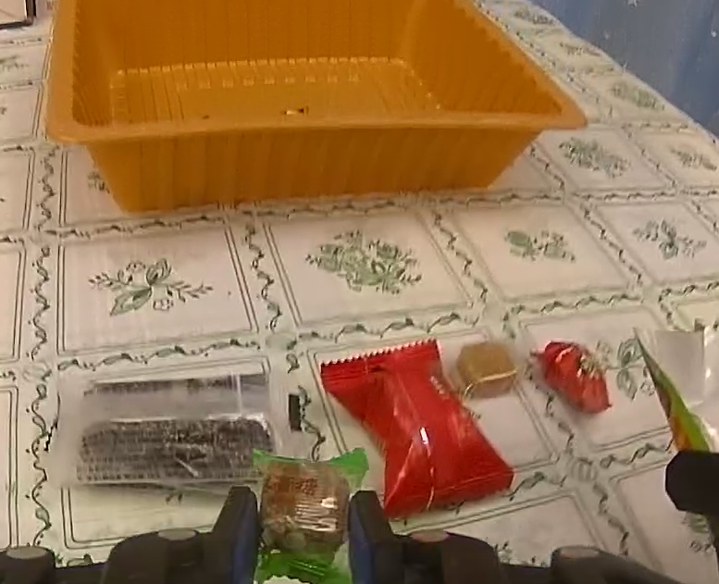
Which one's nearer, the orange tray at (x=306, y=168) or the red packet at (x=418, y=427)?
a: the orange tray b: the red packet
b

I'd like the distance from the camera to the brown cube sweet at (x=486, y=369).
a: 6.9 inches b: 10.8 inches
b

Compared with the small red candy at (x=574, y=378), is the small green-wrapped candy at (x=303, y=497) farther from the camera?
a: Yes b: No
b

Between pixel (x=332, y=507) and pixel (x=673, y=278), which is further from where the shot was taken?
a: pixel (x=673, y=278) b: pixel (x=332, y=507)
a

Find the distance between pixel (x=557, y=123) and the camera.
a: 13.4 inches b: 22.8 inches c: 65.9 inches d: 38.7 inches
a

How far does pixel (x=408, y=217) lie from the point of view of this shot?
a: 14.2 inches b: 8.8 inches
a

